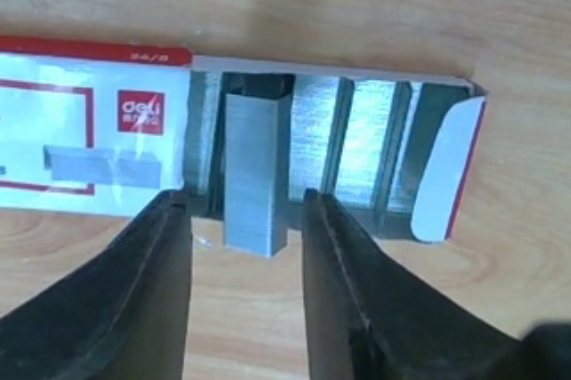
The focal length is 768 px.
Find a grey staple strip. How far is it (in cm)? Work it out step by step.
Location: (255, 168)
Endpoints: (224, 173), (288, 176)
Apparent span = √((288 - 224)² + (176 - 173)²) = 64 px
Actual span ≈ 1.4 cm
Depth = focal length × actual span / apparent span = 768 × 1.4 / 64 = 16.8 cm
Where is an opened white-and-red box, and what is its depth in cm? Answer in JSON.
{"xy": [23, 124], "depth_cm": 16.5}
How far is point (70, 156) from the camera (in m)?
0.167
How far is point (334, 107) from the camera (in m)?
0.166
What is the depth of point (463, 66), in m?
0.170
